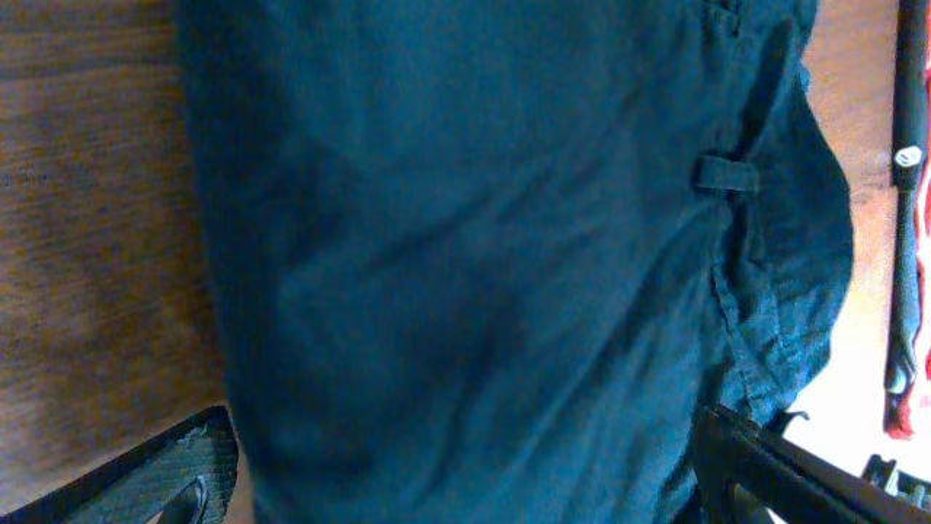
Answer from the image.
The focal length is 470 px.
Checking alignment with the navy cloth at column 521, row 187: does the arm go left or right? right
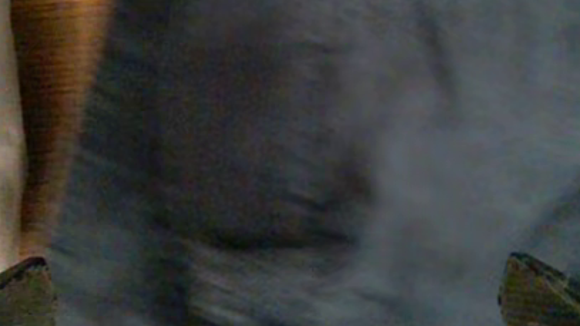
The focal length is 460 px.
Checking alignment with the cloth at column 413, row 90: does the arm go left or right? right
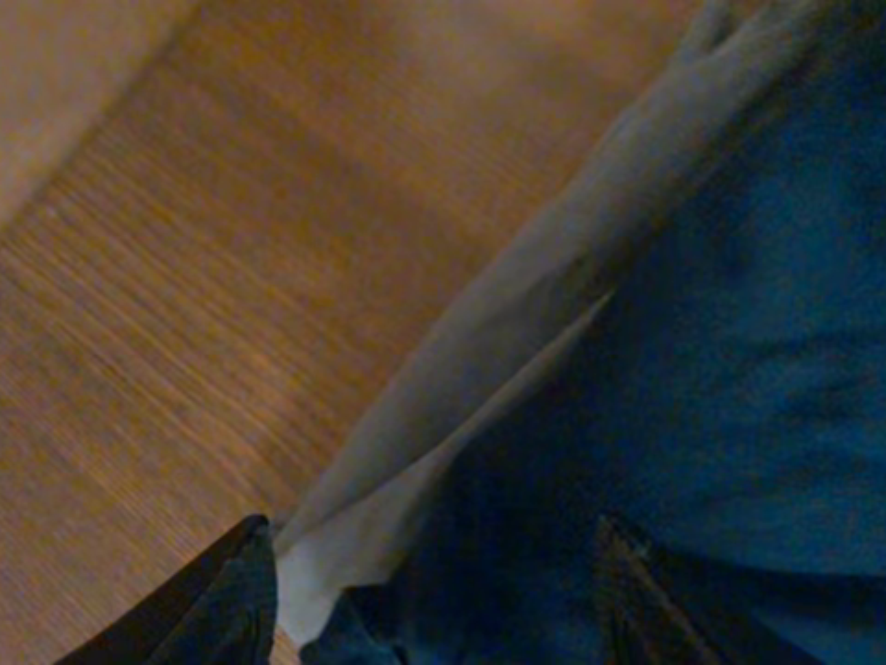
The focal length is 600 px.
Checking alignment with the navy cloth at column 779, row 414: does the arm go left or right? right
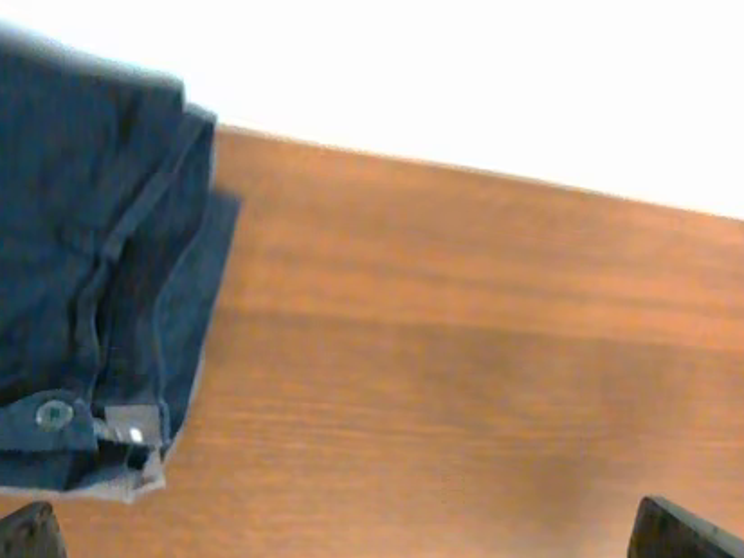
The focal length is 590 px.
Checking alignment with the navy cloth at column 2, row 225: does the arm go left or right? left
